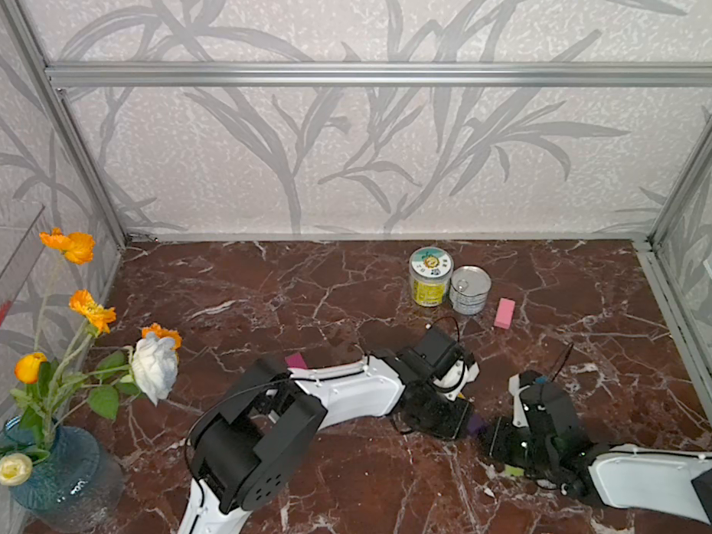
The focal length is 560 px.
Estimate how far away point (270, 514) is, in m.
0.862
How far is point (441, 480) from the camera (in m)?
0.895
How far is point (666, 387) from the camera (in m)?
1.004
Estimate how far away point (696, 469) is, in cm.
52.2
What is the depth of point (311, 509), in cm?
86.4
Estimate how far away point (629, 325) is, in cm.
109.4
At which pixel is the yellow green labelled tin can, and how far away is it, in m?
(429, 266), 1.069 m
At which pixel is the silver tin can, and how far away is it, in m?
(470, 283), 1.079 m
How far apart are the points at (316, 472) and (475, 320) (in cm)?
41.9
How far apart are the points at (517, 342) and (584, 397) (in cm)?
15.2
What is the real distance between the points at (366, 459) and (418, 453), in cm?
8.6
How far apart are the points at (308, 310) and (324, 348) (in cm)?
9.5
